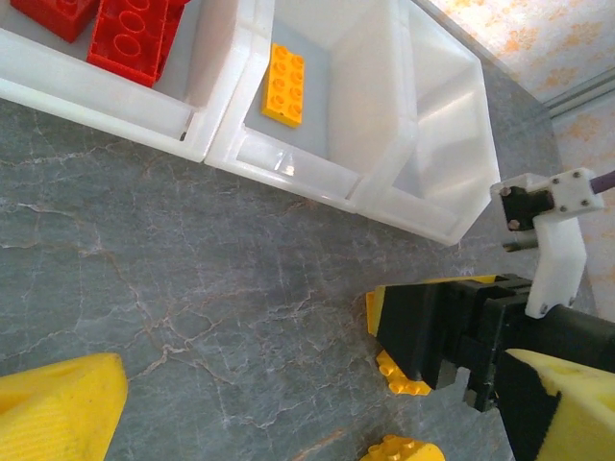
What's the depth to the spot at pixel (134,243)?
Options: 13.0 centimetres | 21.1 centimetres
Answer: 21.1 centimetres
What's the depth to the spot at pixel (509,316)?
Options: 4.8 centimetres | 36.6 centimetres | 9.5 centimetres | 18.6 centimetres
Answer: 18.6 centimetres
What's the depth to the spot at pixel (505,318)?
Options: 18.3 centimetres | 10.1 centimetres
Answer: 18.3 centimetres
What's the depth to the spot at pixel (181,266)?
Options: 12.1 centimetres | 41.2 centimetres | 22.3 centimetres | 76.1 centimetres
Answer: 22.3 centimetres
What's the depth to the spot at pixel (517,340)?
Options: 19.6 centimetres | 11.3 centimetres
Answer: 19.6 centimetres
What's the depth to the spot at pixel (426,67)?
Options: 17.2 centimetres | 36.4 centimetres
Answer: 36.4 centimetres
